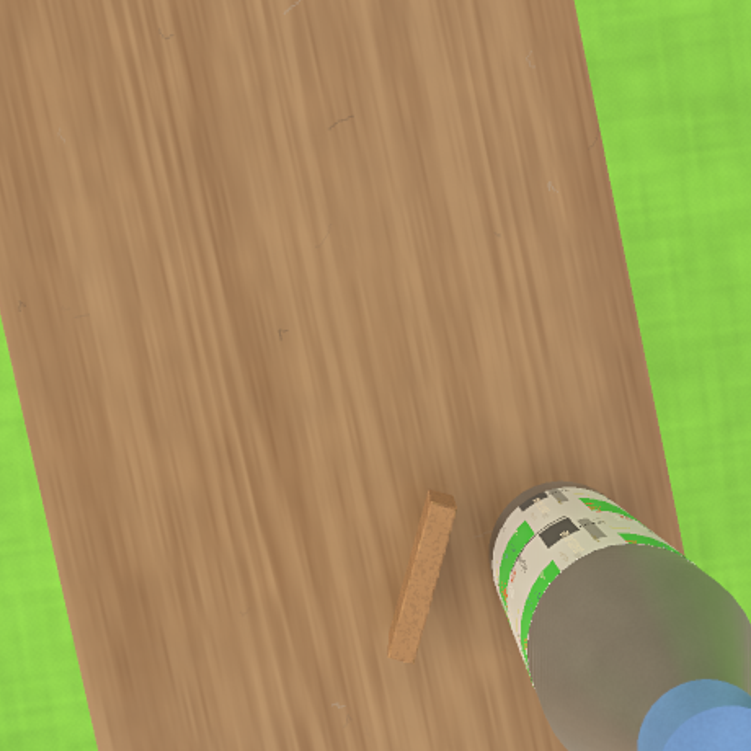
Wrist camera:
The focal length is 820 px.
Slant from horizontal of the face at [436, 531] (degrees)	0°
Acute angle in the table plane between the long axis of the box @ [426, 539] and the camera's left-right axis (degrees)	75°
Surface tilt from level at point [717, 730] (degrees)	0°
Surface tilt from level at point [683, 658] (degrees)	64°
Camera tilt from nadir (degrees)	3°
